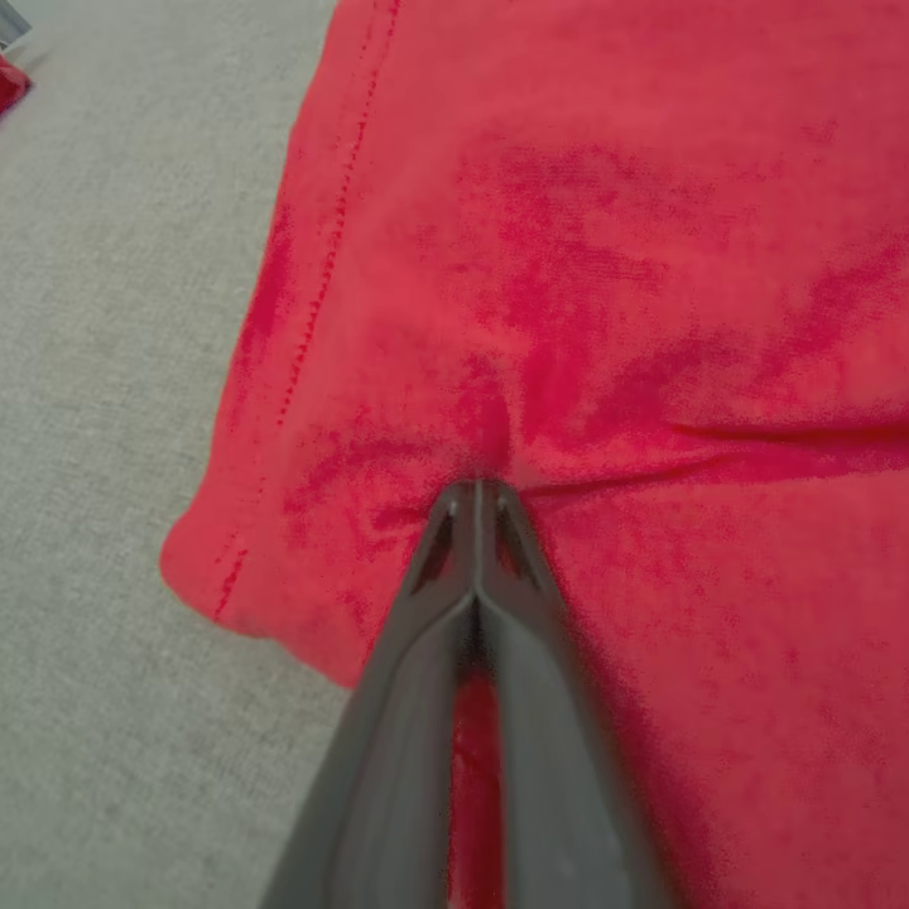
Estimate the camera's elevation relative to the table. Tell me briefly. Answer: The camera is at 9.9 cm.
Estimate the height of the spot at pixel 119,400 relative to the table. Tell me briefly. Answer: Its height is 0.0 cm.
